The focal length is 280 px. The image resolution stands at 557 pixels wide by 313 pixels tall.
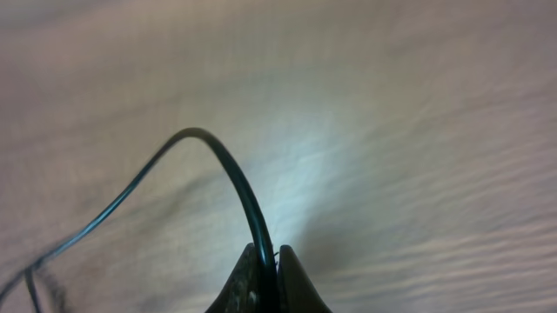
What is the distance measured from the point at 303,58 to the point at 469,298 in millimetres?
278

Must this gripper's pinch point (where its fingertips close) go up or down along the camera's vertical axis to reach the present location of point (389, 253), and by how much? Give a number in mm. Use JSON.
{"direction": "down", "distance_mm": 56}

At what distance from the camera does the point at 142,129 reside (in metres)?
0.31

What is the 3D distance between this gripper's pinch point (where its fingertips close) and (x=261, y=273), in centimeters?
2.1

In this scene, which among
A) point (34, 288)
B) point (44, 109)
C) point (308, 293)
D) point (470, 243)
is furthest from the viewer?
point (44, 109)

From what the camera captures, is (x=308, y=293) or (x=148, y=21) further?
(x=148, y=21)

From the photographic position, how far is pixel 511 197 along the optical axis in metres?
0.26

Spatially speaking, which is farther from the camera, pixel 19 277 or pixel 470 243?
pixel 19 277

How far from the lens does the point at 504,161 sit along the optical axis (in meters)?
0.26

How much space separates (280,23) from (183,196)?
22.2 cm

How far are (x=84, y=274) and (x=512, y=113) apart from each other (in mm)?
455

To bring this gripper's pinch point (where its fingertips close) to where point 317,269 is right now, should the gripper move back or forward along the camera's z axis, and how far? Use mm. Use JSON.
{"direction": "forward", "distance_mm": 167}

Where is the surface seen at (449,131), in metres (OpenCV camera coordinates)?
(0.171, -0.023, 0.276)

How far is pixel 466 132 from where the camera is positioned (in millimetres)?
274

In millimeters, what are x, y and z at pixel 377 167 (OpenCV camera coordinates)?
(99, 12, 276)

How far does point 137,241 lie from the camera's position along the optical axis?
0.29 metres

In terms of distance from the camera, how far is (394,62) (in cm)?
29.8

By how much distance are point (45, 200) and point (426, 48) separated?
17.46 inches

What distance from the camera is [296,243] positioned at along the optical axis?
269 millimetres

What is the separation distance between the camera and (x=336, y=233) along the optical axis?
0.27 m

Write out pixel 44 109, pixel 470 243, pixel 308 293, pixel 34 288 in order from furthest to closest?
1. pixel 44 109
2. pixel 34 288
3. pixel 470 243
4. pixel 308 293

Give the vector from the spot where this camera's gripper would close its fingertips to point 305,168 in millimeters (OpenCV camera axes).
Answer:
(30, -22, 189)

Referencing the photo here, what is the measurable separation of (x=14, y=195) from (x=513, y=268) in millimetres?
507

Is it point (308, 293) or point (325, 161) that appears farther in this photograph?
point (325, 161)

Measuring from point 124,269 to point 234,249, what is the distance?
0.374 ft

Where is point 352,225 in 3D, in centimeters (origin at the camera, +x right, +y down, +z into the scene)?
(7.2, 6.7, 26.7)

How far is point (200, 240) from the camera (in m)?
0.28
